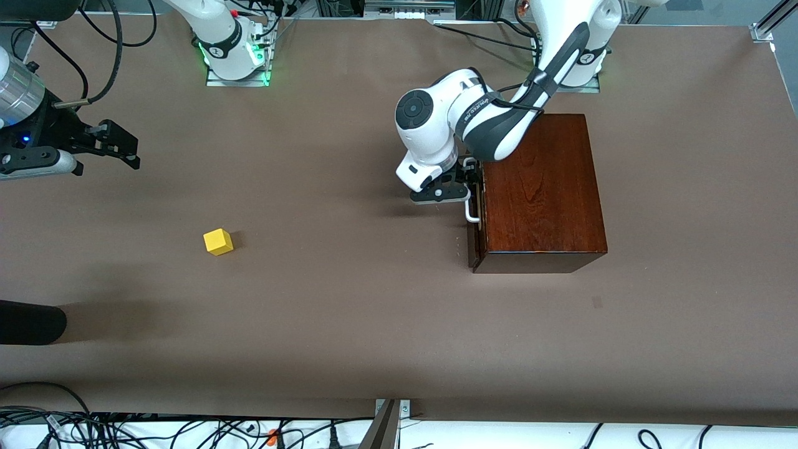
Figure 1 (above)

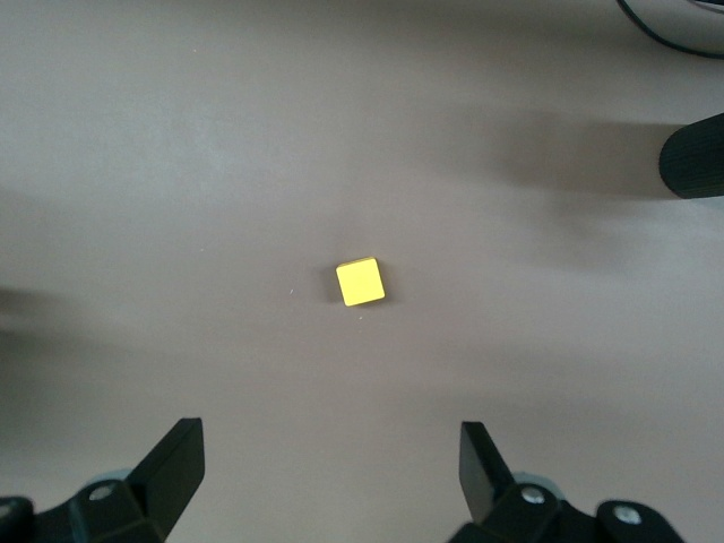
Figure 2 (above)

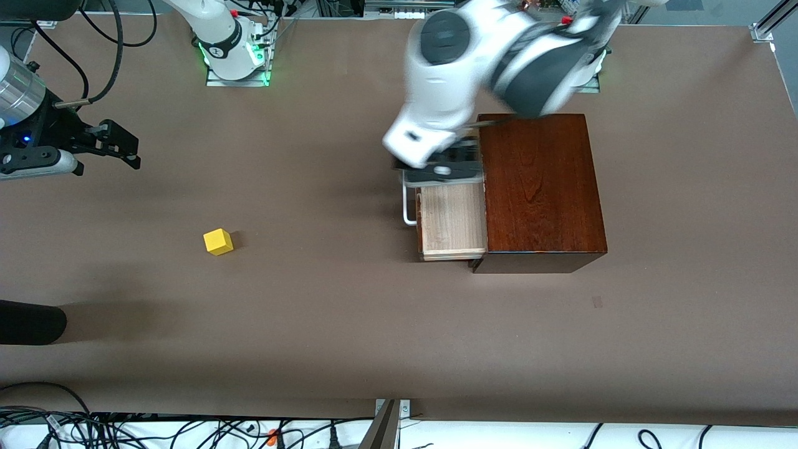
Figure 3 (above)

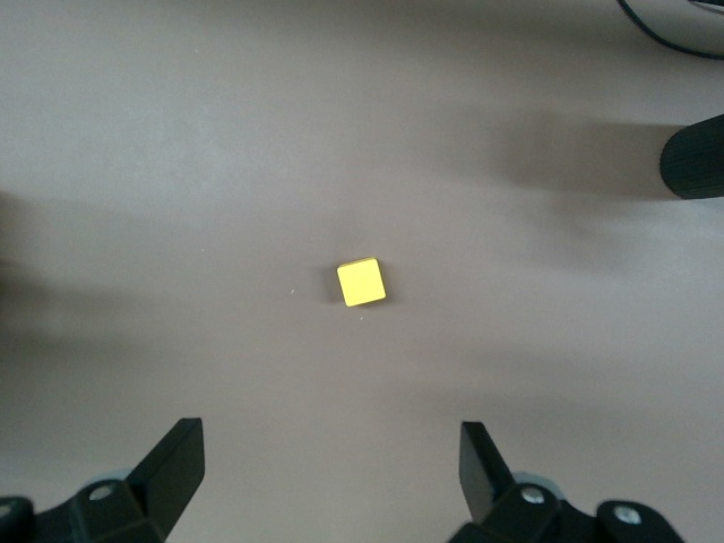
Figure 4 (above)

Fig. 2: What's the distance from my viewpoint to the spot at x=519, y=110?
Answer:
The camera is 562 millimetres from the spot at x=519, y=110.
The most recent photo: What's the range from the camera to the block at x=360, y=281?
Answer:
It's 535 millimetres away.
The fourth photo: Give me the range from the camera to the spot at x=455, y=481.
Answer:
I'd say 611 millimetres.
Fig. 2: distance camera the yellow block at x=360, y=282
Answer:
Depth: 535 millimetres.
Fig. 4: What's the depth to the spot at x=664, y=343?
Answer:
The camera is 591 millimetres from the spot at x=664, y=343.
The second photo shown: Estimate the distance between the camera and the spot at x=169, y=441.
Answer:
Depth: 131 millimetres.
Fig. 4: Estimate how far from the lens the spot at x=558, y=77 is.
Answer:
About 558 millimetres from the camera.
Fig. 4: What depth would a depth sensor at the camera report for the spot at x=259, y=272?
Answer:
Somewhere near 584 millimetres.
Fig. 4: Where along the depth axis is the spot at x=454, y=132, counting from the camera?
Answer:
It's roughly 565 millimetres from the lens.
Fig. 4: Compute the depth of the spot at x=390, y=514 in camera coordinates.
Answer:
It's roughly 616 millimetres from the lens.
